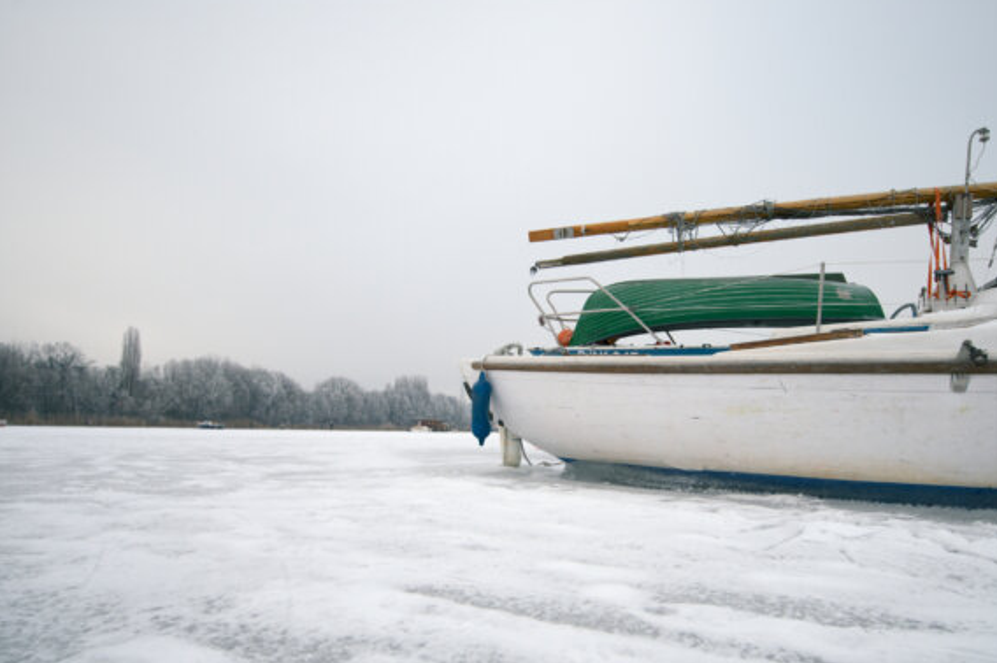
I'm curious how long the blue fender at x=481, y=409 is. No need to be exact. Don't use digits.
forty-eight centimetres
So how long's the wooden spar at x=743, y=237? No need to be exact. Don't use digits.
two hundred ninety-five centimetres
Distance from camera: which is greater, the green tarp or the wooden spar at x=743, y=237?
the wooden spar
